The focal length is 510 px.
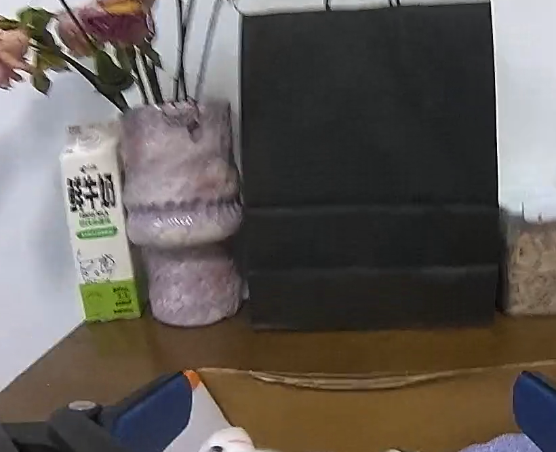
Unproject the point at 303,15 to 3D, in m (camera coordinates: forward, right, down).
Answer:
(0.471, 0.020, -0.207)

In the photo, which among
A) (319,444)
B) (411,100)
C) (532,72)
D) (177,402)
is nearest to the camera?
(177,402)

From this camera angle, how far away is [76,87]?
2.101ft

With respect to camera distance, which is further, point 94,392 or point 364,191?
point 364,191

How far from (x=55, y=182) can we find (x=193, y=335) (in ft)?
1.063

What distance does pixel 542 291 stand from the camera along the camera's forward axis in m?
0.471

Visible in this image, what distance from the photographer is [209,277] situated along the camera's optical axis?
54.6 cm

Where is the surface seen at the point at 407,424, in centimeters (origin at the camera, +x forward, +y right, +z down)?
(28.2, 7.6, 12.0)

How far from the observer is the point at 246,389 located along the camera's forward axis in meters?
0.297

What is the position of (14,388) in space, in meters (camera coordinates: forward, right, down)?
(0.426, -0.261, 0.151)

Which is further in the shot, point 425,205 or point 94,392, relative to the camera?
point 425,205

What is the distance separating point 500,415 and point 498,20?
1.489ft

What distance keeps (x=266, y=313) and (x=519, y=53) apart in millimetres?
414

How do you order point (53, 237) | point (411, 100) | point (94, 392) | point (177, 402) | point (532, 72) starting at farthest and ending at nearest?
point (53, 237) → point (532, 72) → point (411, 100) → point (94, 392) → point (177, 402)

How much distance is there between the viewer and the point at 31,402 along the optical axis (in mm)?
402

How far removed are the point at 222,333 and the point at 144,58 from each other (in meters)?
0.294

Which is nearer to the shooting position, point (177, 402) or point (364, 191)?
point (177, 402)

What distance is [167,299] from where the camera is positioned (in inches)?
21.75

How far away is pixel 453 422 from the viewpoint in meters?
0.276

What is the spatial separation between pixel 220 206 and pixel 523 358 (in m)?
0.335

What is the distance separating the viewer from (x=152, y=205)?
1.687ft

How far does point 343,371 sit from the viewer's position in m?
0.427

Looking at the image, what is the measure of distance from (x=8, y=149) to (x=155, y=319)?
1.190 feet
